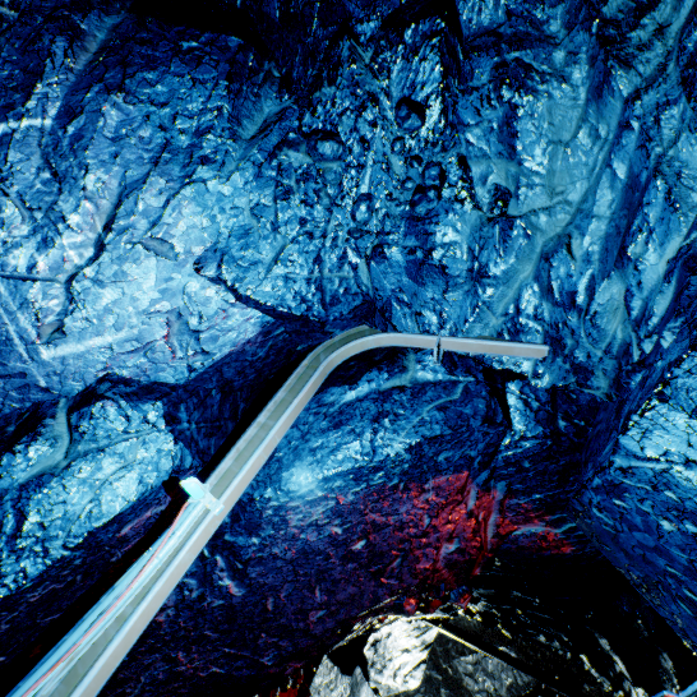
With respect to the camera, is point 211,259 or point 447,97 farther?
point 211,259

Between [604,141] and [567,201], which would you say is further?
[567,201]

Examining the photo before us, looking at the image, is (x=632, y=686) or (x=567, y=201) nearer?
(x=567, y=201)

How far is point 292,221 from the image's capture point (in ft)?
9.44

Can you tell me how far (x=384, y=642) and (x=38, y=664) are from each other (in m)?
10.1

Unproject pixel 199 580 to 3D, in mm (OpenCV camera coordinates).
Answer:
(-1086, 1691, 2988)

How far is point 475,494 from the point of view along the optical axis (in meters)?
3.22

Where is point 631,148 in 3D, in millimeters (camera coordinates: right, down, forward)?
(1465, -1036, 2114)

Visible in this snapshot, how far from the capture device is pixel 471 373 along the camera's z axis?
3176 millimetres

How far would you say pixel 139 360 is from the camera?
9.23 ft

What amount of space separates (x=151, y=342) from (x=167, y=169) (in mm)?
1138

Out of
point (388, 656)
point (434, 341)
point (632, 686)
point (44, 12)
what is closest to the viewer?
point (44, 12)

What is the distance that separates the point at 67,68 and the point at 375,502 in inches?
127

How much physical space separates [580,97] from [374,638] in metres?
11.4

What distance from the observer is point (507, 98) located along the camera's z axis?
7.62 ft

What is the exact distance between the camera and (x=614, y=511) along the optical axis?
2140 millimetres

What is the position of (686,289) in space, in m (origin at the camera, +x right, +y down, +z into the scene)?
(1.51, -0.27, 1.82)

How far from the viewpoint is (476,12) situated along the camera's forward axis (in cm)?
228

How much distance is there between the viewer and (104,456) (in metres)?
2.58

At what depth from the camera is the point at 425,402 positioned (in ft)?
9.94

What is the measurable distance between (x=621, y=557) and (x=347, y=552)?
1.77 meters

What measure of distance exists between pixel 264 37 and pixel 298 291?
1648 mm

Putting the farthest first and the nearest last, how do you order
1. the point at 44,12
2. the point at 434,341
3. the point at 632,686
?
the point at 632,686 > the point at 434,341 > the point at 44,12
